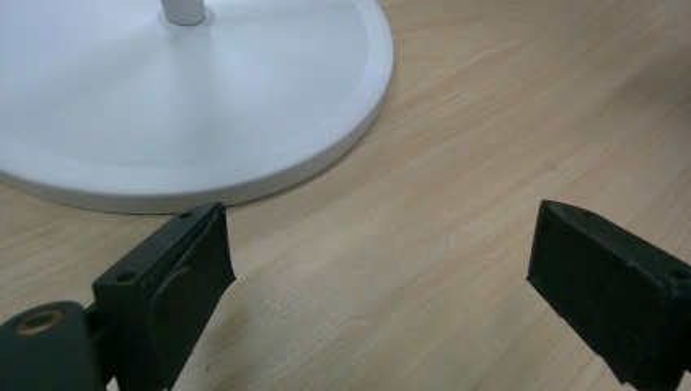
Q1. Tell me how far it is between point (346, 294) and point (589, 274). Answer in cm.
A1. roughly 7.6 centimetres

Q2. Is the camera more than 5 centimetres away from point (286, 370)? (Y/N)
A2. Y

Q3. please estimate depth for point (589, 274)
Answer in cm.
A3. roughly 7.2 centimetres

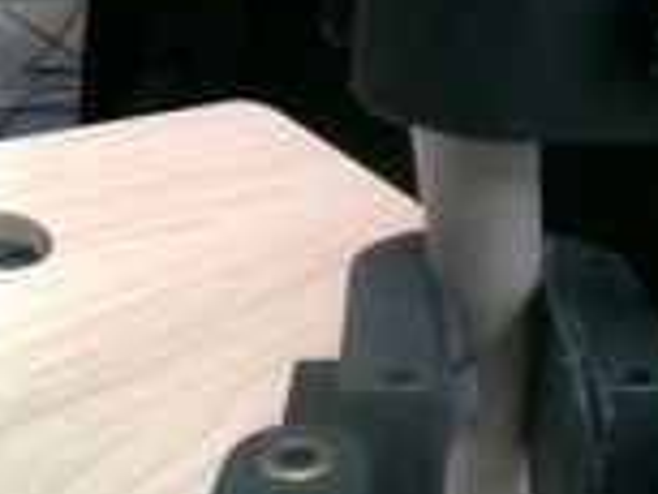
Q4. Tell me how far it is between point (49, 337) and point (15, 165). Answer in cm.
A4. roughly 14.6 centimetres

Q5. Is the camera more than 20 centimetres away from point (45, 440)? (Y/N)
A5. Y

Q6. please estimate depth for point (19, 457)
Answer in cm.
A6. roughly 35.5 centimetres

